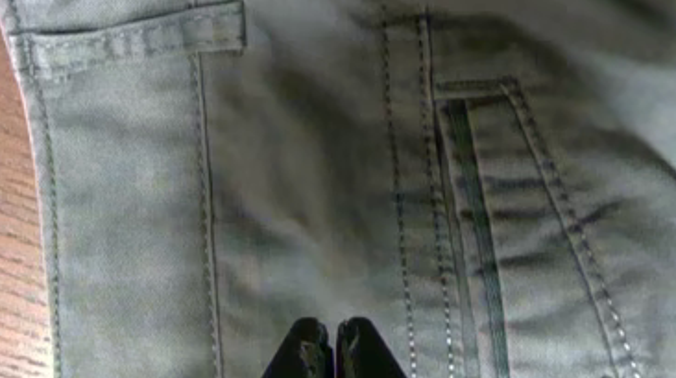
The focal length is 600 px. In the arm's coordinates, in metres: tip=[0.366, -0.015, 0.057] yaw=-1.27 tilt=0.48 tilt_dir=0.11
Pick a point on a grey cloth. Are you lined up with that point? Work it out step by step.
Grey cloth: pixel (471, 93)
Spot straight below the gripper: (316, 294)
Error right in the picture ≈ 0.034 m
Error up in the picture ≈ 0.044 m
Picture right, in the arm's axes = (cos(yaw), sin(yaw)) = (cos(-1.27), sin(-1.27)) = (0.296, -0.955)
Picture up, in the arm's axes = (-sin(yaw), cos(yaw)) = (0.955, 0.296)
Move = error right * picture right + error up * picture up = 0.034 * (0.296, -0.955) + 0.044 * (0.955, 0.296) = (0.052, -0.019) m
New position = tip + move = (0.366, -0.015) + (0.052, -0.019) = (0.418, -0.034) m
Distance to move = sqrt(0.052^2 + (-0.019)^2) = 0.055 m
Lined up (within 0.02 m)? 0.055 >= 0.02, so no
